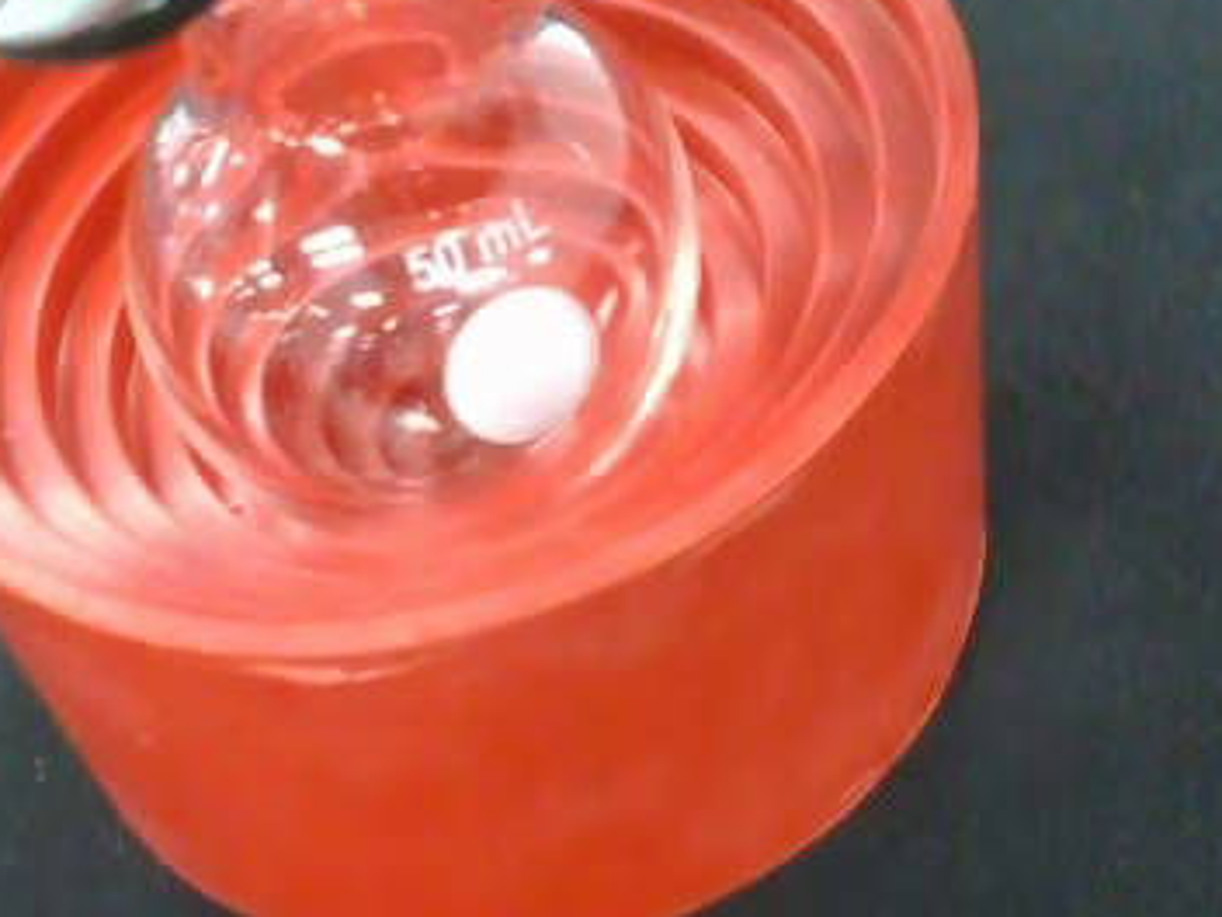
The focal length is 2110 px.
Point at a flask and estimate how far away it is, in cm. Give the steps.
Pixel: (411, 262)
Endpoints: (140, 161), (685, 161)
Span in the image = 685 − 140 = 545 px
Physical span ≈ 4.4 cm
Depth = focal length × physical span ÷ span in the image = 2110 × 4.4 ÷ 545 = 17.0 cm
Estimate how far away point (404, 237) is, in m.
0.165
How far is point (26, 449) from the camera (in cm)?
17.8
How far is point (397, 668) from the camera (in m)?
0.148
